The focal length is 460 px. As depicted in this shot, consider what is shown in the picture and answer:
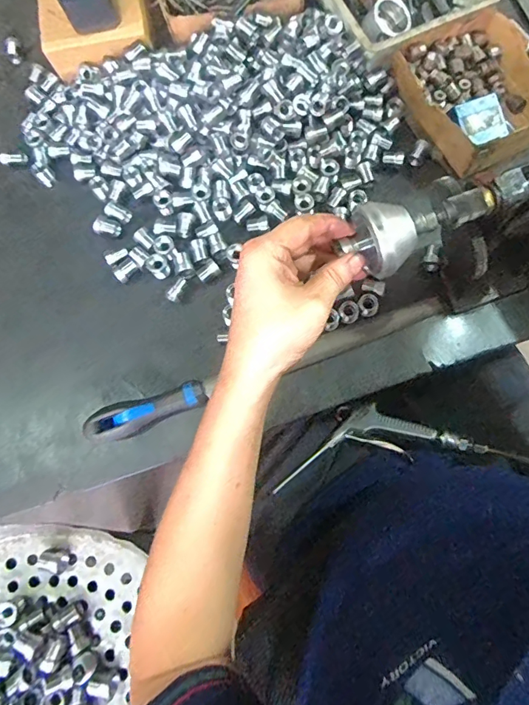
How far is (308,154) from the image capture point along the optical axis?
1.632 ft

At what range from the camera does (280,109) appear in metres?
0.482

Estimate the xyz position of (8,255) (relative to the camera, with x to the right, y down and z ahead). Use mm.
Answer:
(-285, -110, 529)

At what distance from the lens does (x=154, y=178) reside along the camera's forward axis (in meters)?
0.508

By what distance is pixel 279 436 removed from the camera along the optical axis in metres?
0.573

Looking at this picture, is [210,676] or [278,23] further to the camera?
[278,23]

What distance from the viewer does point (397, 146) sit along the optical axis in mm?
496

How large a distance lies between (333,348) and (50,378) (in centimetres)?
28.7

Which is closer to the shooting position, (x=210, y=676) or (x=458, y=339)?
(x=210, y=676)

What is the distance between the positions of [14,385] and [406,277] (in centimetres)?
41.5

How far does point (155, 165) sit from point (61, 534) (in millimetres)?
401

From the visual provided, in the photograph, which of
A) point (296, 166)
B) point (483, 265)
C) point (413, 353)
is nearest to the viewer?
point (483, 265)

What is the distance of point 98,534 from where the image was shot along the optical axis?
494 mm

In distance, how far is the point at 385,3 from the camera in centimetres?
48.9

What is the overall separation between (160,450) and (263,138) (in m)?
0.344

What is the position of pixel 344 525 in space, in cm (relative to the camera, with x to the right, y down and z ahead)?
(8.9, 18.9, 52.1)

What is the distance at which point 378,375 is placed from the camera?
45.5cm

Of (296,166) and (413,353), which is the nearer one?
(413,353)

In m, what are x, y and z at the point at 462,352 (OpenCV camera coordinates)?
(0.201, -0.001, 0.456)

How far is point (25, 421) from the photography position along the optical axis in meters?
0.485

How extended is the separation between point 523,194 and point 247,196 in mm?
276

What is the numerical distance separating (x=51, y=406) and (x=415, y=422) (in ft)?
1.345

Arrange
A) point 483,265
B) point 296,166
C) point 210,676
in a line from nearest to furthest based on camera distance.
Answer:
point 210,676
point 483,265
point 296,166
